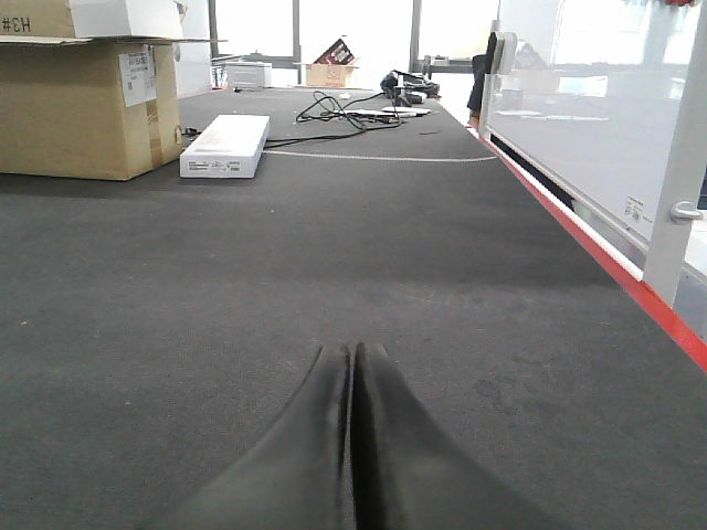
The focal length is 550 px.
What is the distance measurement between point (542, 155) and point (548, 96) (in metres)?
0.116

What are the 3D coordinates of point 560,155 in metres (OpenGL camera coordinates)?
(0.382, 0.170, -1.010)

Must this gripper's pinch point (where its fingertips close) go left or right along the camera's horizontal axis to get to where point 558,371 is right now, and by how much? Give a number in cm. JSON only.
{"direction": "right", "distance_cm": 16.9}

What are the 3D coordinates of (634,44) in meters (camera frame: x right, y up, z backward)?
(0.361, 0.260, -0.706)

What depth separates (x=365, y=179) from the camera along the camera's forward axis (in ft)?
3.562

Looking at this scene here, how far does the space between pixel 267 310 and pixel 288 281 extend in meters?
0.076

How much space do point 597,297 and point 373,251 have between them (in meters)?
0.267

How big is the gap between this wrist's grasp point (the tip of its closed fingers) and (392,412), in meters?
0.035

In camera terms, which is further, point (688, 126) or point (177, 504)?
point (688, 126)

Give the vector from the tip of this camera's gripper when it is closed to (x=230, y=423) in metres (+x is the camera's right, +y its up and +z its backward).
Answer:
(-0.085, -0.093, -0.261)

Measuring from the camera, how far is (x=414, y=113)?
7.008 ft

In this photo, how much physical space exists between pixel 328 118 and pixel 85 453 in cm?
167.4

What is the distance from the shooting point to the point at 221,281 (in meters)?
0.606

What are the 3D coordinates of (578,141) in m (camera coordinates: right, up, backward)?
(0.376, 0.176, -0.917)

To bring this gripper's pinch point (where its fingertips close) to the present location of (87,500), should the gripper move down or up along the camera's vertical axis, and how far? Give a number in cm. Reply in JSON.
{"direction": "down", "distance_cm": 11.6}

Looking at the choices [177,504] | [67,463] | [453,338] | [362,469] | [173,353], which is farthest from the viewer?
[453,338]

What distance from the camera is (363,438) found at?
0.300 feet

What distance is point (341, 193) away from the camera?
975 millimetres

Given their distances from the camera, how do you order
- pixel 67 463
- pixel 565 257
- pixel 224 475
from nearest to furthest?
1. pixel 224 475
2. pixel 67 463
3. pixel 565 257

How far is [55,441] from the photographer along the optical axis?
36.0 centimetres

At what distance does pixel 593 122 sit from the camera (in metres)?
0.848

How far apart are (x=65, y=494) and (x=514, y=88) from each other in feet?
4.370

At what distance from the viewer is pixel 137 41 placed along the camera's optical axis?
954 millimetres

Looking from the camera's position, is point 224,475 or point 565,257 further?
point 565,257

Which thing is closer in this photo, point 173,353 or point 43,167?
point 173,353

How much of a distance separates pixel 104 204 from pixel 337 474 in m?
0.890

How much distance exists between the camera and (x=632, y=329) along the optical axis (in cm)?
52.5
